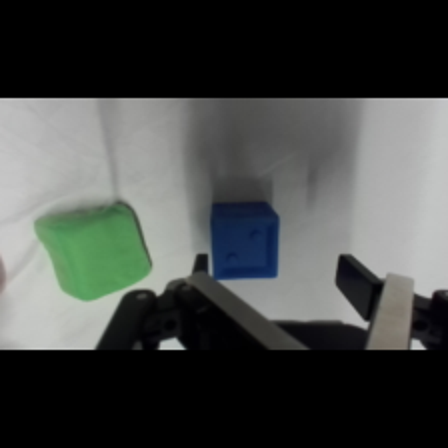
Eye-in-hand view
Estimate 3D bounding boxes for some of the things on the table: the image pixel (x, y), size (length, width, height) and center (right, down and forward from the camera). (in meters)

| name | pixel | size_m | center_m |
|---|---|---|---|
| blue cube | [245, 237] | [0.055, 0.051, 0.054] | [0.017, 0.011, 0.212] |
| green block | [95, 255] | [0.088, 0.075, 0.041] | [-0.120, 0.025, 0.223] |

